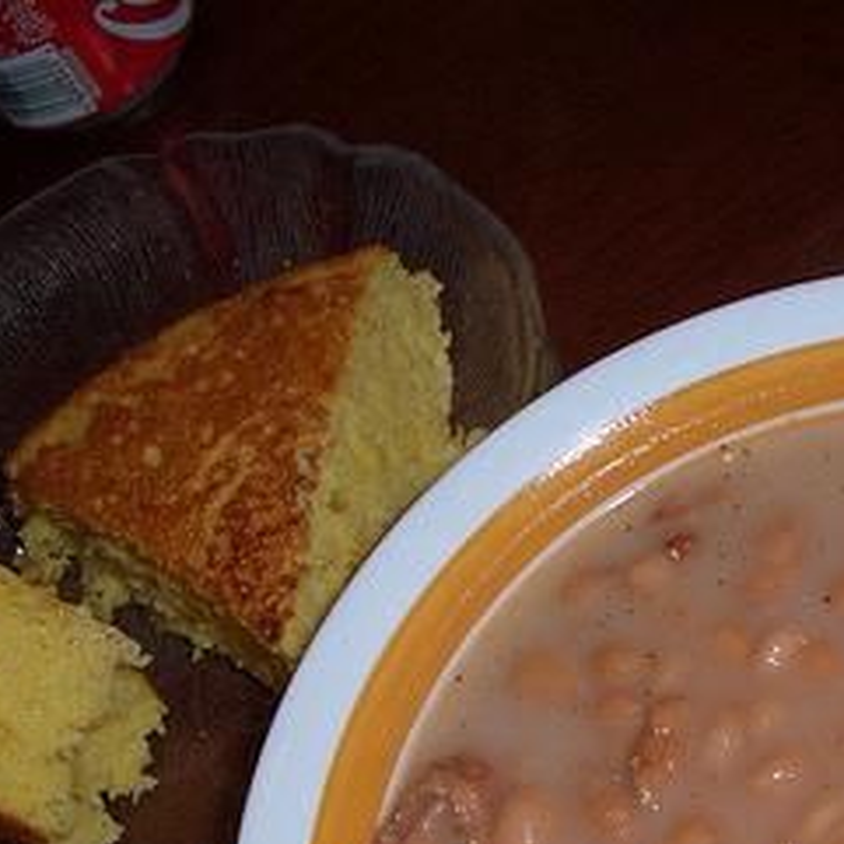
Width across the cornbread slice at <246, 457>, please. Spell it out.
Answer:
Sixty-one millimetres
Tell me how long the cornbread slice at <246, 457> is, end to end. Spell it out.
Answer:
Ninety-three millimetres
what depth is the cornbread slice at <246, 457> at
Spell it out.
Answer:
Five hundred forty-six millimetres
